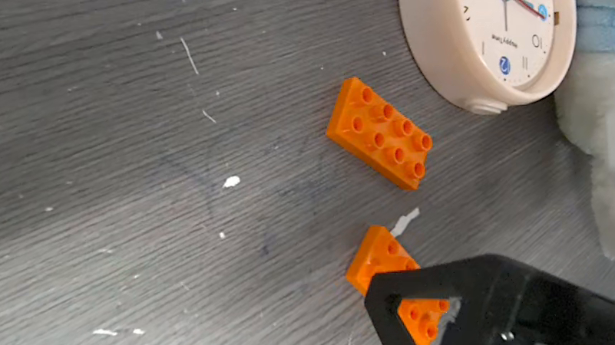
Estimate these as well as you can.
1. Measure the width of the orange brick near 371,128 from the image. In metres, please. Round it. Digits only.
0.03
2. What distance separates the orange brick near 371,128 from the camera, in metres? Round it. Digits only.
0.27
